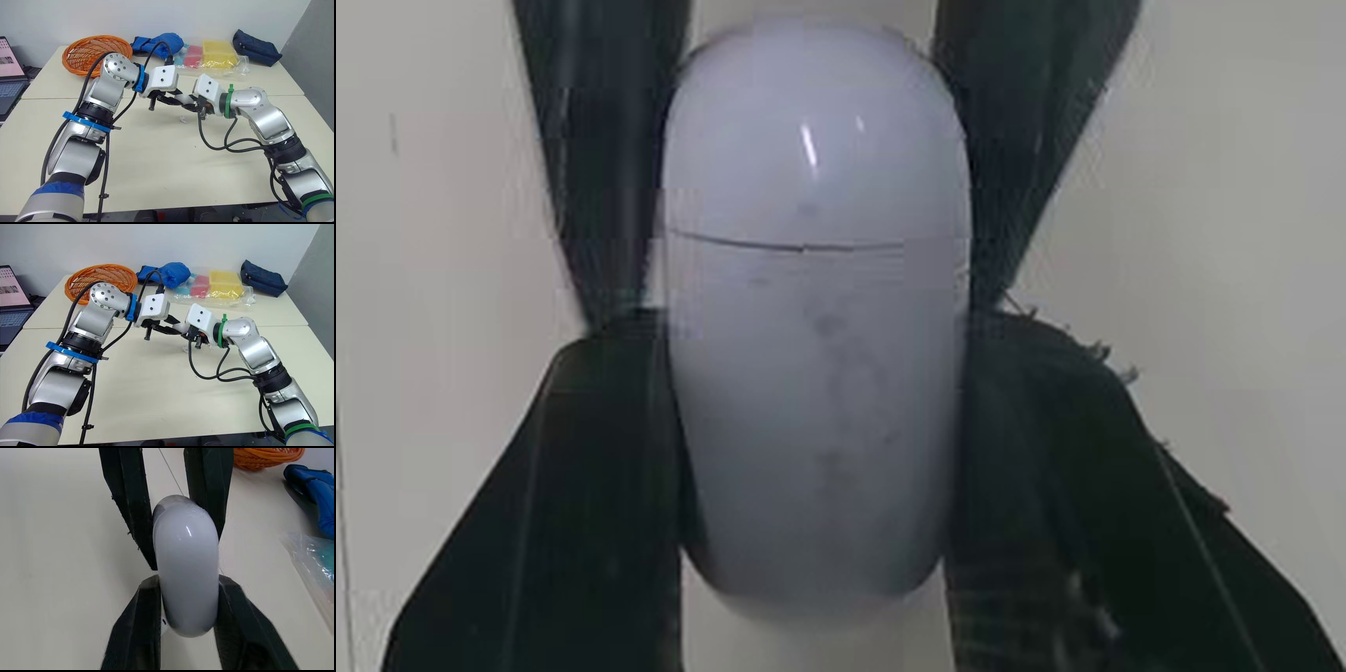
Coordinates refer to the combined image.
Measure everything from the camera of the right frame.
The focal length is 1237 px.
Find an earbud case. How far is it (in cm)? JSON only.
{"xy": [814, 318], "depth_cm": 7.7}
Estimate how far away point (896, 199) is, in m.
0.080
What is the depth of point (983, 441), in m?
0.080
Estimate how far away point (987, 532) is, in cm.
7.7
